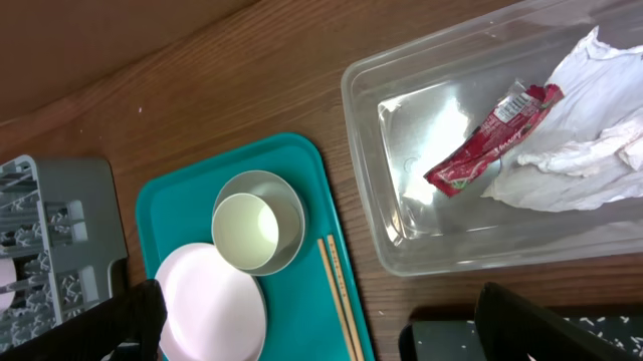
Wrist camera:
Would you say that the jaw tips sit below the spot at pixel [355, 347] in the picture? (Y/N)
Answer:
N.
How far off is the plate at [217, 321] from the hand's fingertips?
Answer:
39.6 cm.
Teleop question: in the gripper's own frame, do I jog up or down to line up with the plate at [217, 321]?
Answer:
Down.
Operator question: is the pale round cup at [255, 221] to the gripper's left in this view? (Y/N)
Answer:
Y.
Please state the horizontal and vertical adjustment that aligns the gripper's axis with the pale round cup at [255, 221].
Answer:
6.4 cm left, 10.3 cm down.
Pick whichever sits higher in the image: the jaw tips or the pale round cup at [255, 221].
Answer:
The pale round cup at [255, 221].
